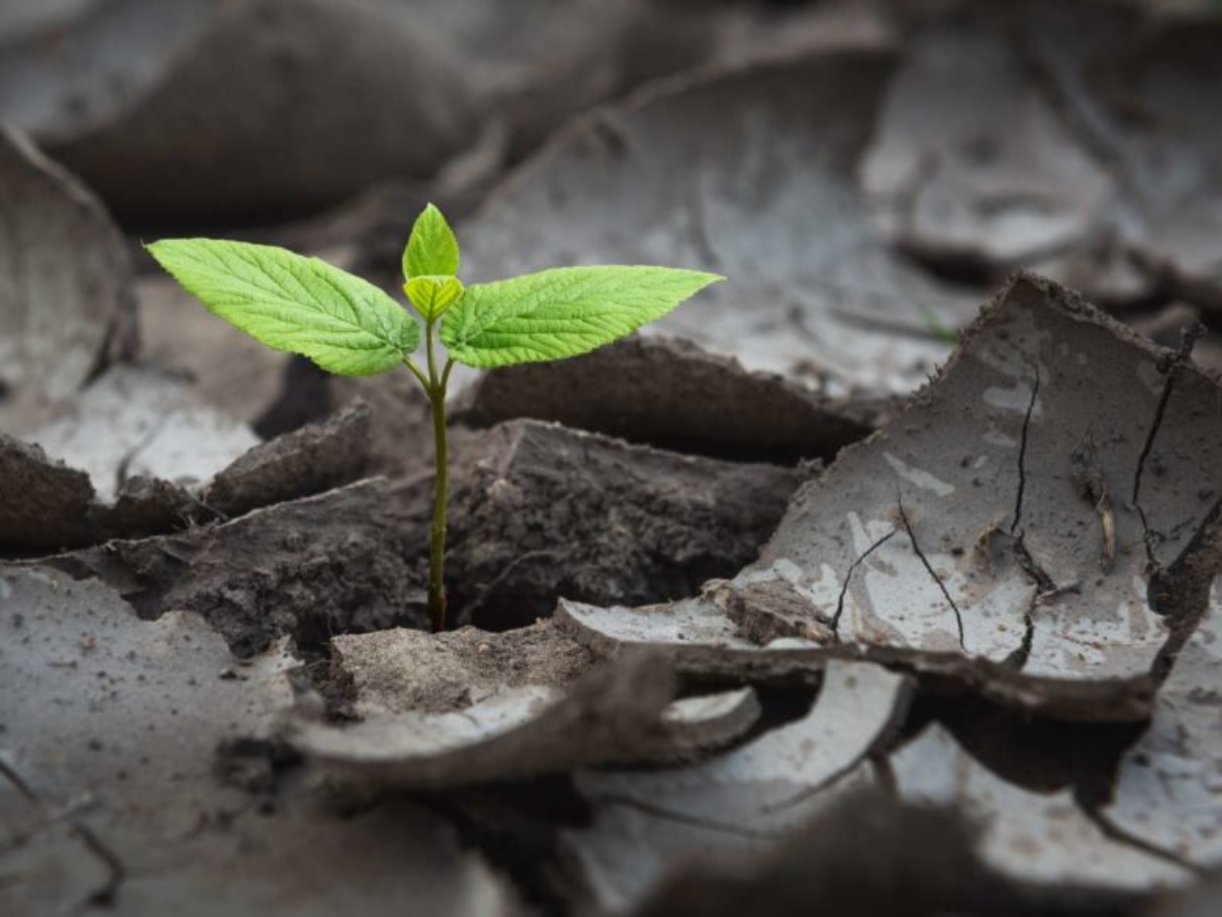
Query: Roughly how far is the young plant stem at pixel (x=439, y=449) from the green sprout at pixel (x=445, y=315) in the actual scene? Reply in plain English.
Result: That's roughly 19 mm.
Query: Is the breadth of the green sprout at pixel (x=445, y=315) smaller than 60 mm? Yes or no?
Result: no
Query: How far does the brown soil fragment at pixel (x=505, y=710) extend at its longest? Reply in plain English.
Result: Roughly 60 mm at its longest.
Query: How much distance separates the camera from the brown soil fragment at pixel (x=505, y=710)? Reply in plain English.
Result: I'd say 285 mm.
